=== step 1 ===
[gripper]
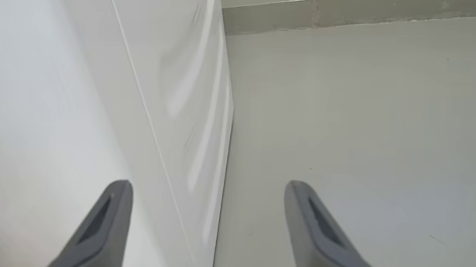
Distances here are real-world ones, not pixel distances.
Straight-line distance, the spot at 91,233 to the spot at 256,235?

Around 43.8 centimeters

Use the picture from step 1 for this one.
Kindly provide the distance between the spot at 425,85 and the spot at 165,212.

Around 58.0 centimeters

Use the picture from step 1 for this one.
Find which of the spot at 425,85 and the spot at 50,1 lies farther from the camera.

The spot at 425,85

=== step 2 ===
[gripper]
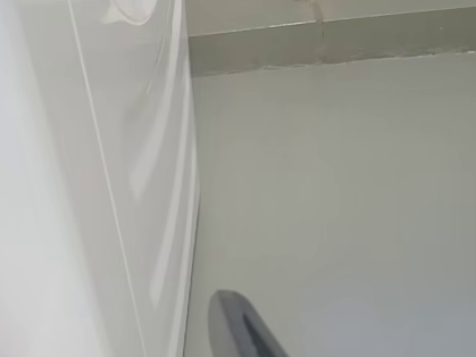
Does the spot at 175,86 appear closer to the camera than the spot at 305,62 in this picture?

Yes

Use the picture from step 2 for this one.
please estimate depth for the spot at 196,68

Around 90.4 centimeters

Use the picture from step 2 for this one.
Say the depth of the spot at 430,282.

Around 58.2 centimeters

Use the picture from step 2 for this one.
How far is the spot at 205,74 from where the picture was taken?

Around 91.4 centimeters

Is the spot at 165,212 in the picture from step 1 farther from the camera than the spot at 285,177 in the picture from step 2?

No

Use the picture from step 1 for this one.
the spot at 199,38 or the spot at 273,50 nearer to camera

The spot at 199,38

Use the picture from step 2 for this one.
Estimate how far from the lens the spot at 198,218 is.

Around 66.1 centimeters

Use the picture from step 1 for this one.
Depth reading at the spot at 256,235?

Around 49.9 centimeters

